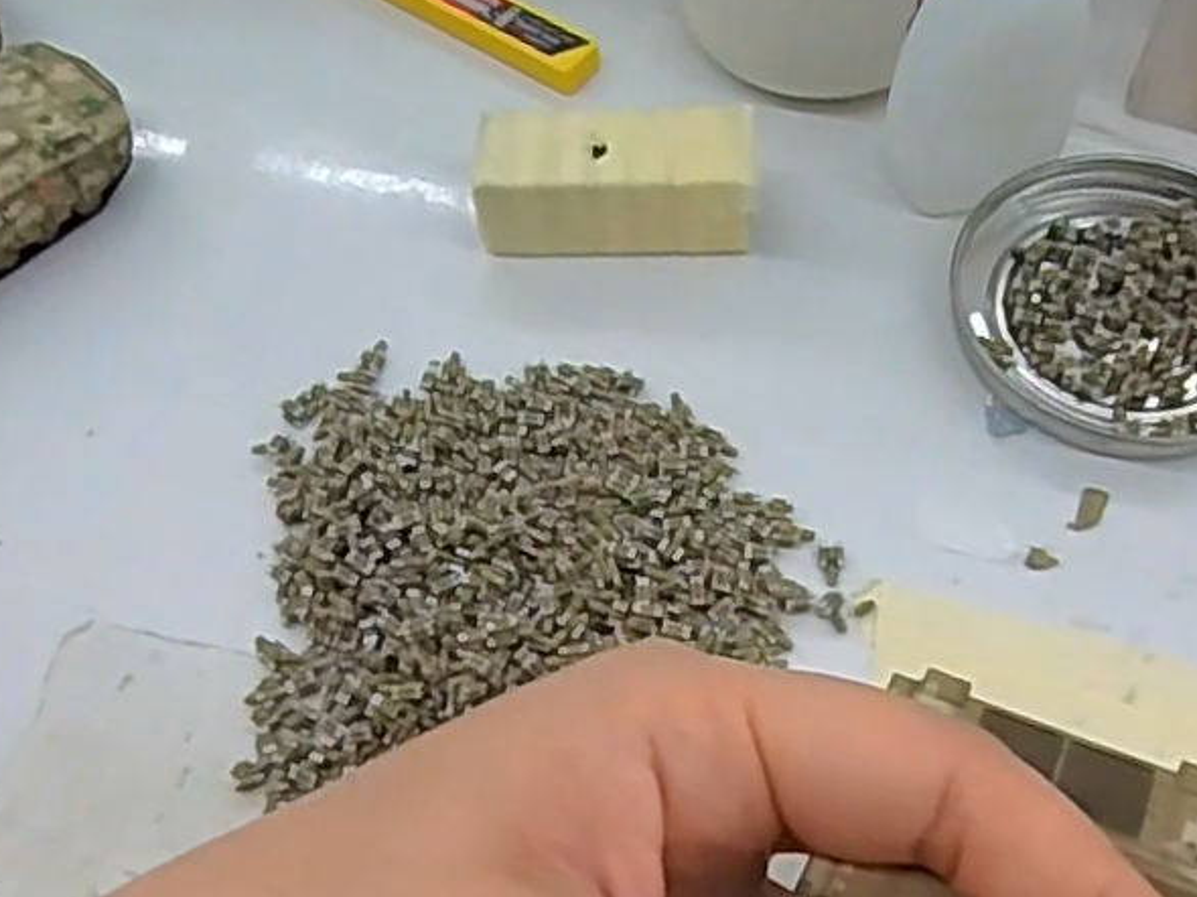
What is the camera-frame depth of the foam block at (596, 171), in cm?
28.8
